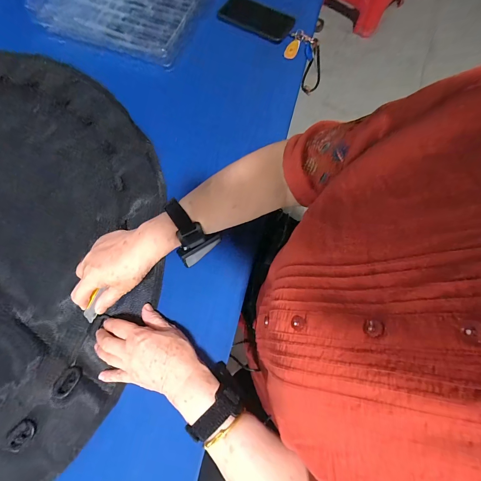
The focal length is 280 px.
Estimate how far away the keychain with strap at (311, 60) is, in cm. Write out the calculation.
Edge pixels: (290, 33), (317, 87)
Actual size ≈ 14.2 cm
Apparent size = √((317 − 290)² + (87 − 33)²) = 60 px
Depth = focal length × actual size ÷ apparent size = 280 × 14.2 ÷ 60 = 66.3 cm
